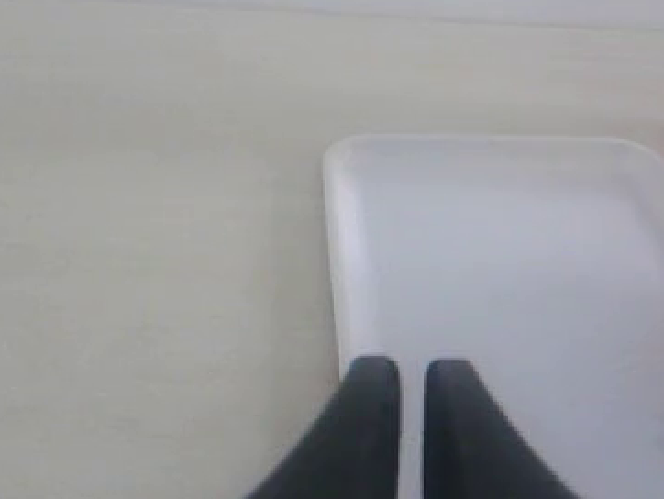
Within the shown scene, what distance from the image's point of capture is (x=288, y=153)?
0.506 metres

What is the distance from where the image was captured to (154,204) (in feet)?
1.514

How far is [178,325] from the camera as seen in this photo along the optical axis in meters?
0.391

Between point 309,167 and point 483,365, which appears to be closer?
point 483,365

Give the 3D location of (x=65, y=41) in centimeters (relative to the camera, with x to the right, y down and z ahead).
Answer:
(-17.2, -13.5, 60.5)

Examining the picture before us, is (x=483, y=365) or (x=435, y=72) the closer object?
(x=483, y=365)

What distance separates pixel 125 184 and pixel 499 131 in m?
0.219

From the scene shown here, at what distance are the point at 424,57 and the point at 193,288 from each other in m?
0.283

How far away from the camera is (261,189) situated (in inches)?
18.70

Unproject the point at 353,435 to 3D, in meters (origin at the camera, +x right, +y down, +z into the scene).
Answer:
(0.002, 0.019, 0.094)

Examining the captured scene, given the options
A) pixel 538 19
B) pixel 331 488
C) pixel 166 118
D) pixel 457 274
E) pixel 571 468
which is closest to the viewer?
pixel 331 488

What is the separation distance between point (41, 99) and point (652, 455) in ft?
1.279

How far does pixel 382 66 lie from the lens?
0.599 m

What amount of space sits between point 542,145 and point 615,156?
43mm

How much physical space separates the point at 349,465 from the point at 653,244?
1.292ft

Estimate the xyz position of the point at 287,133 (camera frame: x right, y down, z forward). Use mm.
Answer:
(-26, -67, 524)

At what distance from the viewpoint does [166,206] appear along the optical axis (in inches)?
18.12

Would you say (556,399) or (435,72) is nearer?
(556,399)

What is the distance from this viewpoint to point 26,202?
46.0 cm

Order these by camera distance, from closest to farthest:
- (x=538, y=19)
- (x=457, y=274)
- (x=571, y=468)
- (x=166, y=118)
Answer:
(x=571, y=468)
(x=457, y=274)
(x=166, y=118)
(x=538, y=19)

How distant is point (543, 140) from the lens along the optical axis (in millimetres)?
527

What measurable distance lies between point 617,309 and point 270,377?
161 millimetres

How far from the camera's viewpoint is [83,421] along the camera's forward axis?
35.0 cm
